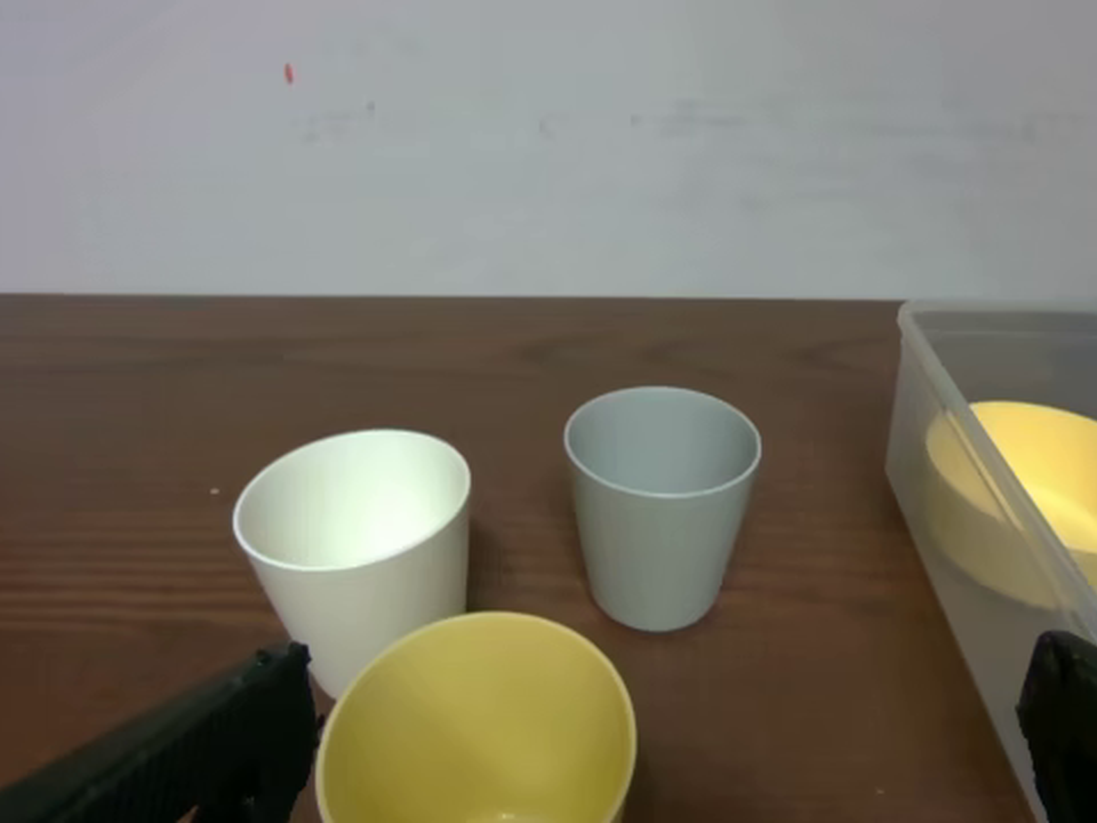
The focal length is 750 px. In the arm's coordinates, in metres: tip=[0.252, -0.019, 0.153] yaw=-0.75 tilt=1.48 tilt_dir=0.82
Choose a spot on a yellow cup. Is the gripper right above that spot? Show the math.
Yellow cup: pixel (478, 732)
Where the gripper would land: below the picture
Error right in the picture ≈ -0.045 m
Error up in the picture ≈ 0.078 m
Picture right, in the arm's axes = (cos(yaw), sin(yaw)) = (cos(-0.75), sin(-0.75)) = (0.732, -0.682)
Picture up, in the arm's axes = (-sin(yaw), cos(yaw)) = (0.682, 0.732)
Move = error right × picture right + error up × picture up = -0.045 × (0.732, -0.682) + 0.078 × (0.682, 0.732) = (0.020, 0.088) m
Target = tip + move = (0.252, -0.019) + (0.020, 0.088) = (0.272, 0.069) m
Distance to move = √(0.020² + 0.088²) = 0.090 m
Lined up (within 0.02 m)? 0.090 ≥ 0.02, so no
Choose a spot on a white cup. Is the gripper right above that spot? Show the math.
White cup: pixel (353, 510)
Where the gripper would land: below the picture
Error right in the picture ≈ -0.112 m
Error up in the picture ≈ 0.165 m
Picture right, in the arm's axes = (cos(yaw), sin(yaw)) = (cos(-0.75), sin(-0.75)) = (0.732, -0.682)
Picture up, in the arm's axes = (-sin(yaw), cos(yaw)) = (0.682, 0.732)
Move = error right × picture right + error up × picture up = -0.112 × (0.732, -0.682) + 0.165 × (0.682, 0.732) = (0.031, 0.197) m
Target = tip + move = (0.252, -0.019) + (0.031, 0.197) = (0.283, 0.178) m
Distance to move = √(0.031² + 0.197²) = 0.199 m
Lined up (within 0.02 m)? 0.199 ≥ 0.02, so no
